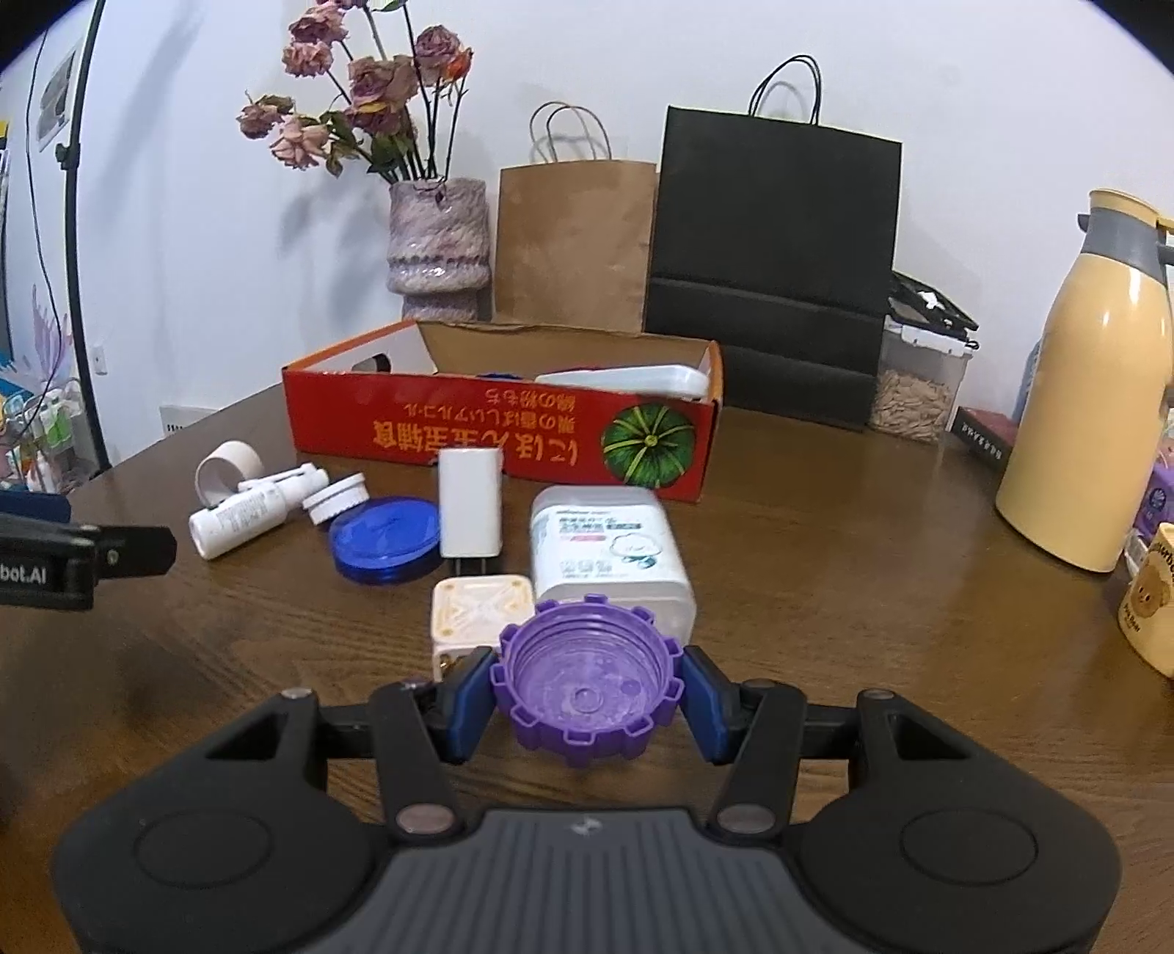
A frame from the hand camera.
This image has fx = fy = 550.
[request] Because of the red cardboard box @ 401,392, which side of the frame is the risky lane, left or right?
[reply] Left
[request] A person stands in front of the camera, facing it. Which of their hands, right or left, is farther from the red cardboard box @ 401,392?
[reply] Left
